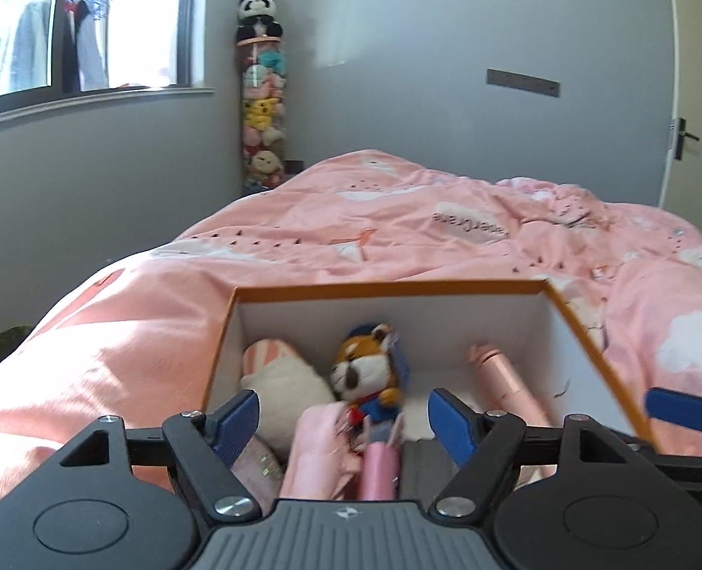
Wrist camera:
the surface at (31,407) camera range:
15.7 cm
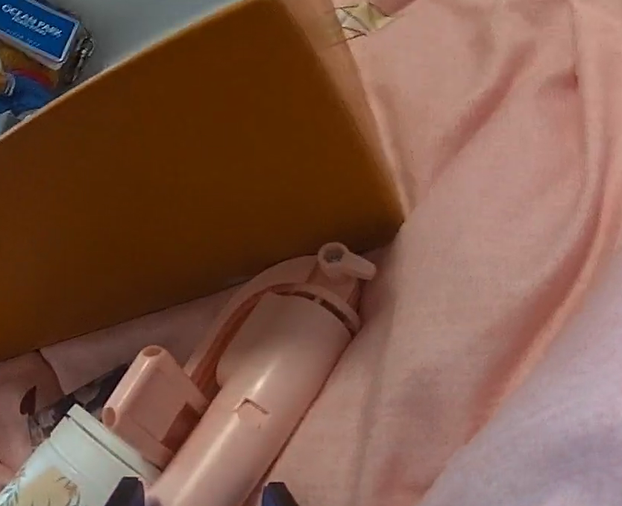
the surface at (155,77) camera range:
12.2 cm
